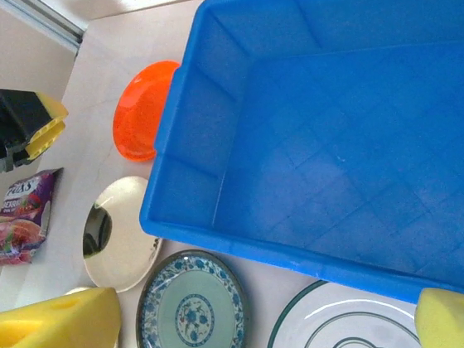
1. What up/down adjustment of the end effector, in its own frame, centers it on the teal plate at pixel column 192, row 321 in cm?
Looking through the wrist camera, the vertical separation between the gripper's forward line and the teal plate at pixel column 192, row 321 is 21.9 centimeters down.
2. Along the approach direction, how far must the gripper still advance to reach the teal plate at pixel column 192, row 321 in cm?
The forward offset of the teal plate at pixel column 192, row 321 from the gripper's fingertips along the tool axis is 18.3 centimeters.
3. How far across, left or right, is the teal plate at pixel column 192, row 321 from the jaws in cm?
Laterally, the teal plate at pixel column 192, row 321 lies away from the gripper tips by 8.1 centimeters left.
